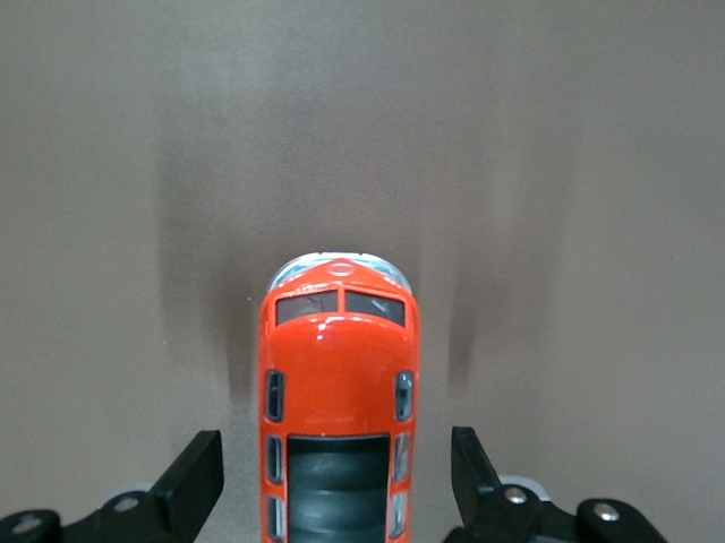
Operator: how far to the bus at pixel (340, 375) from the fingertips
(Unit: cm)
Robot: approximately 6.4 cm
